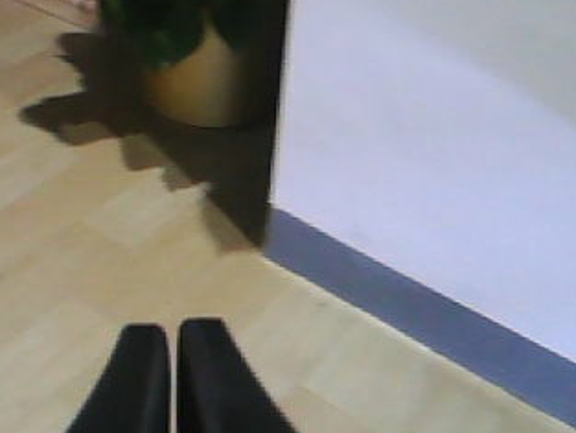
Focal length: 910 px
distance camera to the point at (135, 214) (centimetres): 160
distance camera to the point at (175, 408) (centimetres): 11
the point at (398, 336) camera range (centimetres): 144
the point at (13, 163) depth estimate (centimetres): 169
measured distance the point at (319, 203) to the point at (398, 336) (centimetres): 23
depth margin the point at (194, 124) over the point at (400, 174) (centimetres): 53
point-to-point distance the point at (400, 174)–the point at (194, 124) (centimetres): 64
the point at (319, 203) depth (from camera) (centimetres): 141
